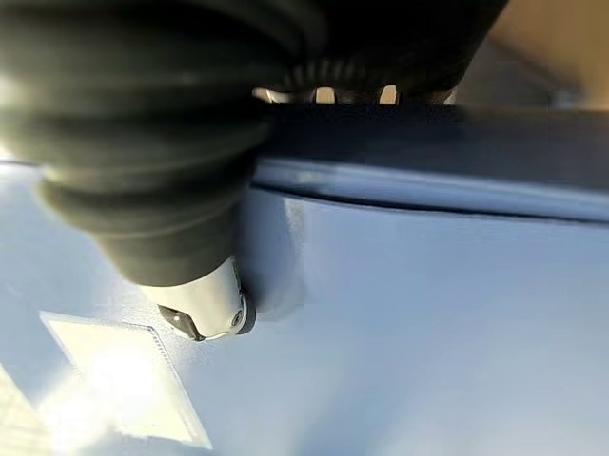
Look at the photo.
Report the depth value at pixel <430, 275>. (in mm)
95 mm
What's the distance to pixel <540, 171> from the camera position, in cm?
7.8 cm
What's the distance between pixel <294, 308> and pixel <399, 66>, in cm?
8.9 cm
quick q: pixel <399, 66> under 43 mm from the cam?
No
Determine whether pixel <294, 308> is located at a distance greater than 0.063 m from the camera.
Yes
